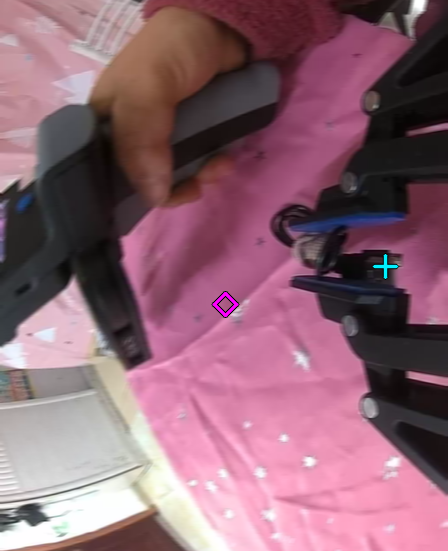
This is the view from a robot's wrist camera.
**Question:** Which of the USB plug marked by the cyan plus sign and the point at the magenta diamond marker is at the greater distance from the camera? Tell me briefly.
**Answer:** The farther one is the point at the magenta diamond marker.

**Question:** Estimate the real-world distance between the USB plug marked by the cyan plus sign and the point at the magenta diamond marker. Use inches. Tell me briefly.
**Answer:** I get 4.5 in.

